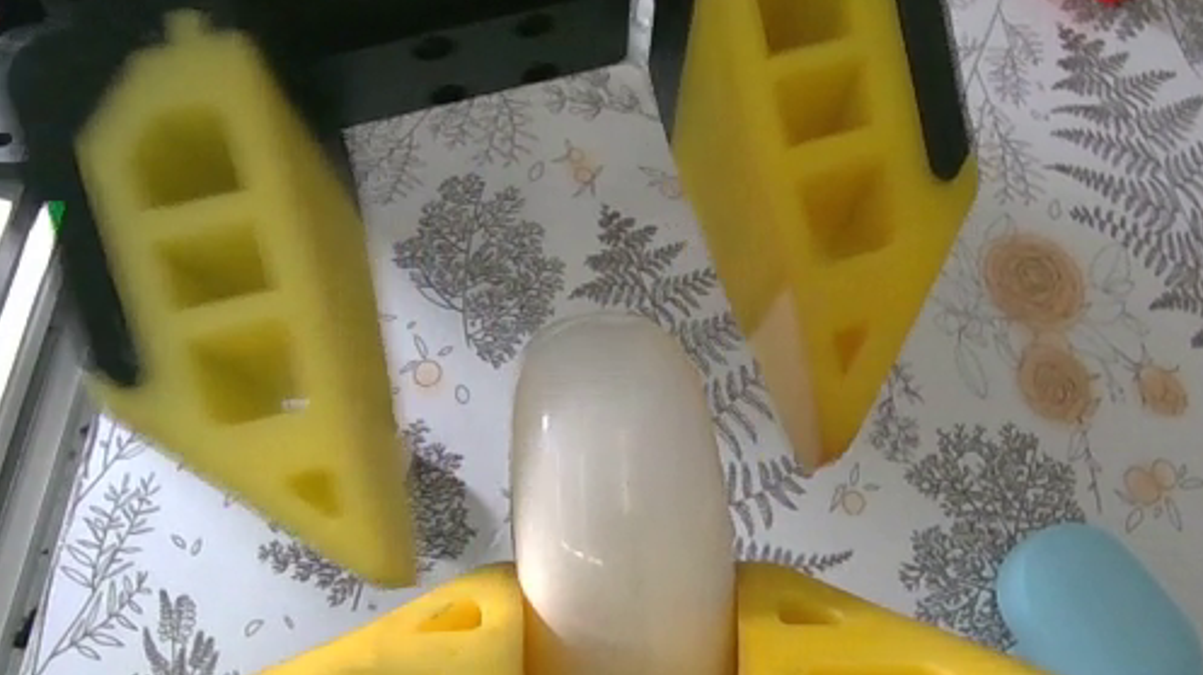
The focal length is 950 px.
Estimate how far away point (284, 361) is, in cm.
10.5
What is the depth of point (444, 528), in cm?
28.7
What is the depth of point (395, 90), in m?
0.147
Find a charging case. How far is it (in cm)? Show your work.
Pixel: (616, 502)
Endpoints: (516, 566), (731, 542)
Size in the image = sqrt((731 - 516)^2 + (566 - 542)^2) = 216 px
Physical size ≈ 1.9 cm
Depth = focal length * physical size / size in the image = 950 * 1.9 / 216 = 8.4 cm
